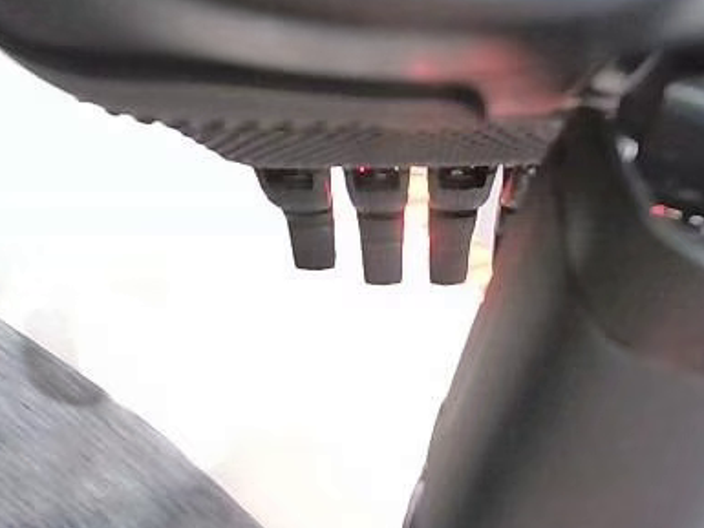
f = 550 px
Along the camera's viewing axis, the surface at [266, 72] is 0.060 meters out.
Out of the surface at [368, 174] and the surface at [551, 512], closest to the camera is the surface at [551, 512].
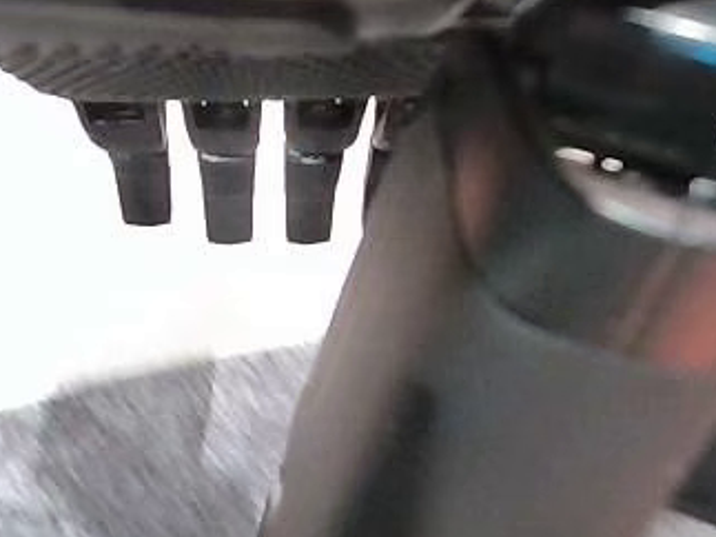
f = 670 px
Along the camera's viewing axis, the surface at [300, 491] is 0.075 meters out.
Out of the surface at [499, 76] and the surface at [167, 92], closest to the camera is the surface at [499, 76].
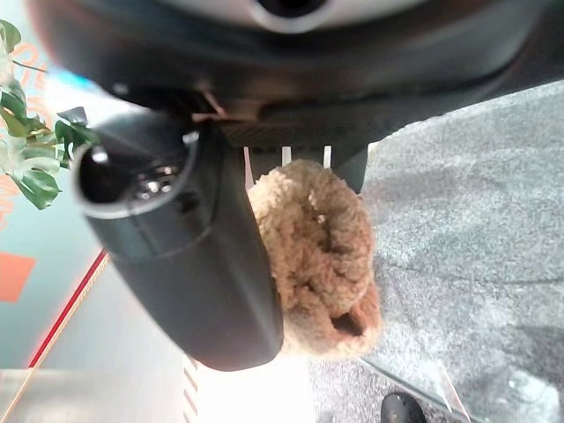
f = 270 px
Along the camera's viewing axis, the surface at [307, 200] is 0.080 meters out.
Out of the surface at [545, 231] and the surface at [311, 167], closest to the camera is the surface at [311, 167].
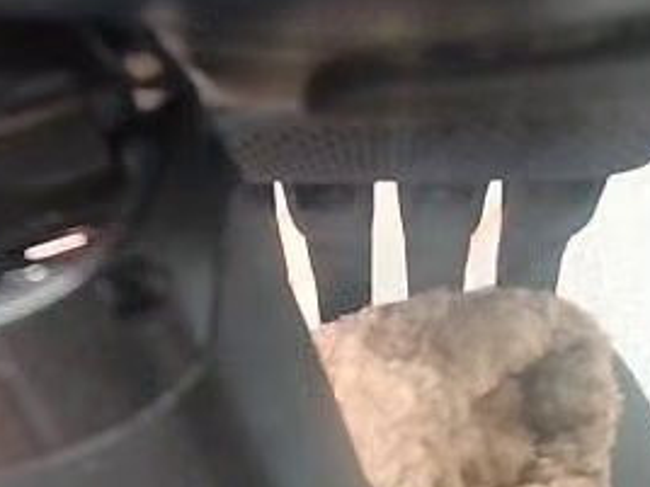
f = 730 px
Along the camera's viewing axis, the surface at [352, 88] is 0.059 meters out.
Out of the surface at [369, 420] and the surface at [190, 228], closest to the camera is the surface at [190, 228].
